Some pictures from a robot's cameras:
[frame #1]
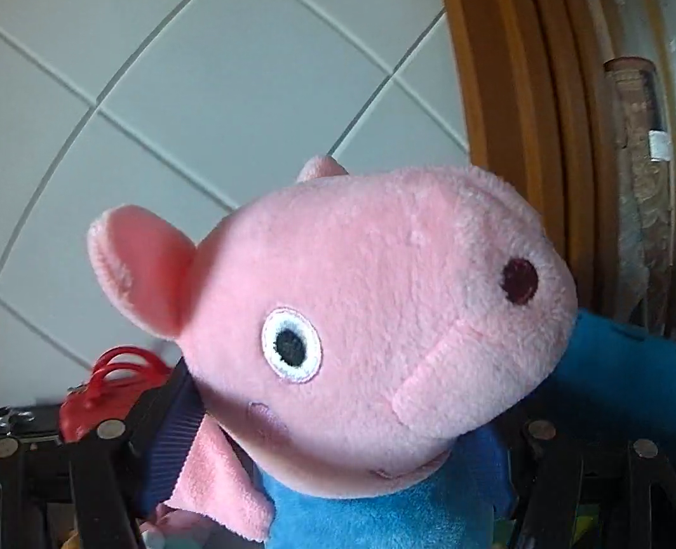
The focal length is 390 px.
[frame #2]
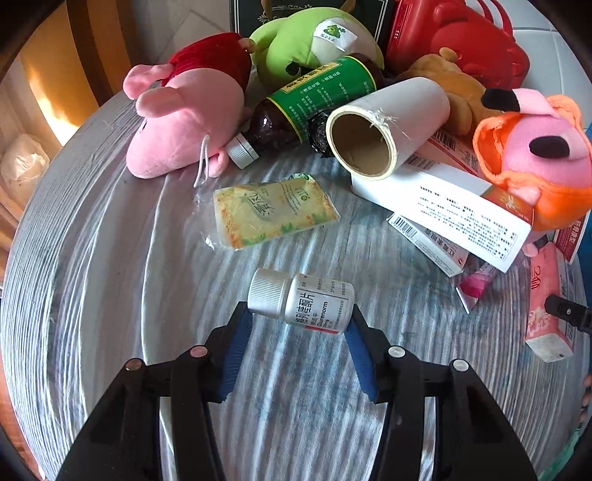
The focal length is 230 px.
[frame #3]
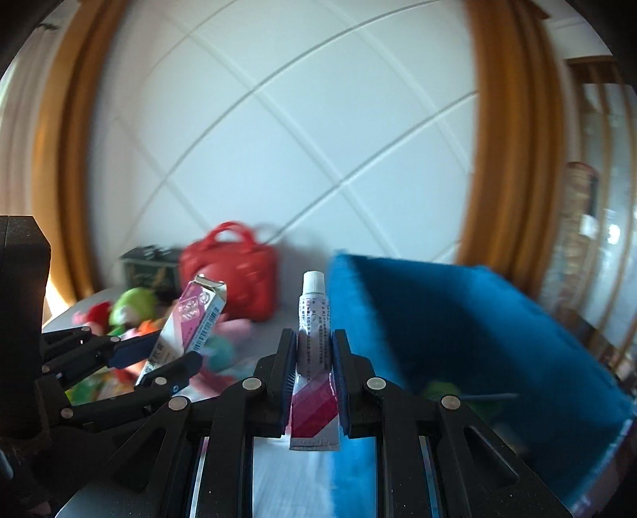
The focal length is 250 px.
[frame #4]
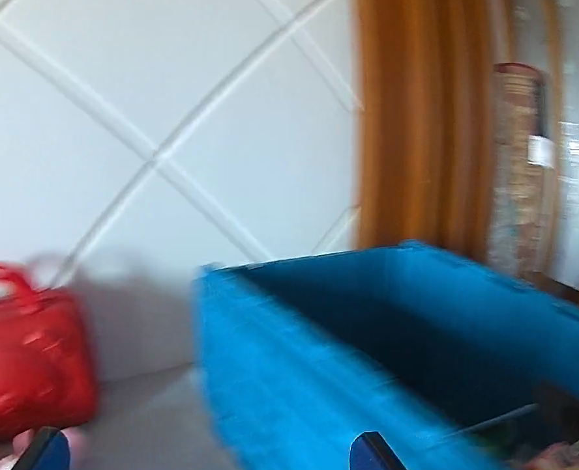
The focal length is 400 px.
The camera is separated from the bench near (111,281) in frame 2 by 133 millimeters.
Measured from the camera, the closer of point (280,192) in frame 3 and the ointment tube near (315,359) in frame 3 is the ointment tube near (315,359) in frame 3.
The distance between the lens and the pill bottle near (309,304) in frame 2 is 101 millimeters.
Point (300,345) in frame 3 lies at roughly 113 millimeters from the camera.
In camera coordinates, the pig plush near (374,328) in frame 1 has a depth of 68 millimeters.
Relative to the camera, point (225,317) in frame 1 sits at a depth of 85 millimeters.
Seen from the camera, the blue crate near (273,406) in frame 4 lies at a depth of 346 millimeters.
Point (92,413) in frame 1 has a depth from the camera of 528 millimeters.
